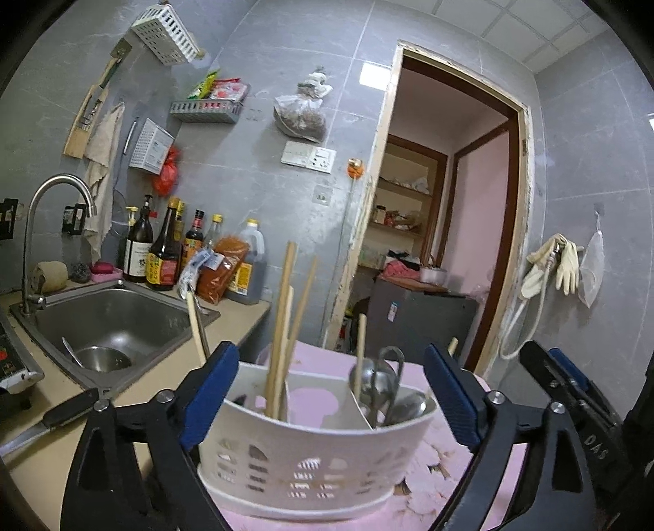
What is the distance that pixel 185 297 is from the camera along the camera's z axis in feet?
1.983

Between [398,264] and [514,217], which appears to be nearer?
[514,217]

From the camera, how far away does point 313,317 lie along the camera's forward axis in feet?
2.769

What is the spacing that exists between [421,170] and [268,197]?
189.0cm

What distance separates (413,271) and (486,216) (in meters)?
0.727

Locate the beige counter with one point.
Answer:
[49,458]

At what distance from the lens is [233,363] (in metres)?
0.103

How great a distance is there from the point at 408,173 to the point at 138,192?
85.05 inches

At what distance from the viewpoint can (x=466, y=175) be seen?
168.4 cm

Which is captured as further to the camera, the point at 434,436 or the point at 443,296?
the point at 443,296

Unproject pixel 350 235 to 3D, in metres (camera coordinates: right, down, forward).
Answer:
(0.071, -0.132, 0.820)

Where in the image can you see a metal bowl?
(102,358)

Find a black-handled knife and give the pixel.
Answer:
(61,413)

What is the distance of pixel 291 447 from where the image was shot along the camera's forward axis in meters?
0.127

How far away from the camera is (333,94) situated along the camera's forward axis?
74.9 cm

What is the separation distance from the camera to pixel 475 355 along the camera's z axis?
98.8 centimetres

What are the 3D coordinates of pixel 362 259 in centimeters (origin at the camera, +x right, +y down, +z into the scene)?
(28.5, -13.7, 207.7)

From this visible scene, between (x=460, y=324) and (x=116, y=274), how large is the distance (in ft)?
5.233

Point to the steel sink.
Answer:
(110, 323)

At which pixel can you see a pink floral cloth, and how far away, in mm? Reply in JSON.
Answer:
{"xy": [442, 462], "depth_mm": 239}

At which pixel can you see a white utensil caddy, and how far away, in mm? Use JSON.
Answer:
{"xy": [311, 462], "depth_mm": 130}

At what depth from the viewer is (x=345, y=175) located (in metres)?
0.793

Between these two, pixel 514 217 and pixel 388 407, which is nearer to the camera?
pixel 388 407
